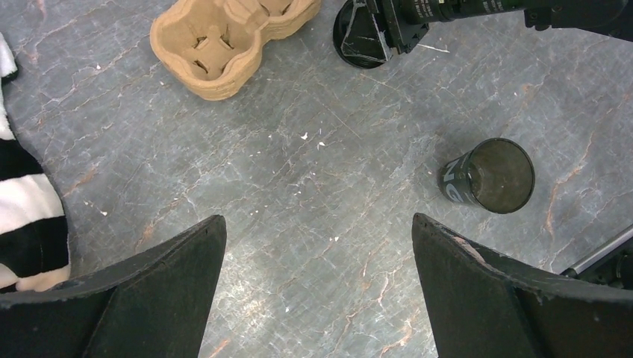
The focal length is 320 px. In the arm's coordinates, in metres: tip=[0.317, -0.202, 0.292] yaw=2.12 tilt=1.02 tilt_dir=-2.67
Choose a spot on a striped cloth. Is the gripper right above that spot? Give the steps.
Striped cloth: pixel (33, 227)
Going straight down, the gripper lands at: (292, 222)
Offset right in the image ≈ -0.280 m
Offset up in the image ≈ -0.003 m
Image right, in the arm's axes = (cos(yaw), sin(yaw)) = (cos(2.12), sin(2.12)) = (-0.522, 0.853)
Image up, in the arm's axes = (-sin(yaw), cos(yaw)) = (-0.853, -0.522)
Move = offset right × image right + offset up × image up = -0.280 × (-0.522, 0.853) + (-0.003) × (-0.853, -0.522) = (0.149, -0.237) m
New position = tip + move = (0.317, -0.202) + (0.149, -0.237) = (0.466, -0.439) m
Length of the move = √(0.149² + (-0.237)²) = 0.280 m
Lined up (within 0.02 m)? 0.280 ≥ 0.02, so no
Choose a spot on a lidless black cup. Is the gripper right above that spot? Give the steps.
Lidless black cup: pixel (487, 179)
Going straight down, the gripper lands at: (292, 222)
Offset right in the image ≈ 0.262 m
Offset up in the image ≈ 0.055 m
Image right, in the arm's axes = (cos(yaw), sin(yaw)) = (cos(2.12), sin(2.12)) = (-0.522, 0.853)
Image up, in the arm's axes = (-sin(yaw), cos(yaw)) = (-0.853, -0.522)
Move = offset right × image right + offset up × image up = 0.262 × (-0.522, 0.853) + 0.055 × (-0.853, -0.522) = (-0.184, 0.195) m
New position = tip + move = (0.317, -0.202) + (-0.184, 0.195) = (0.133, -0.007) m
Length of the move = √((-0.184)² + 0.195²) = 0.268 m
Lined up (within 0.02 m)? 0.268 ≥ 0.02, so no
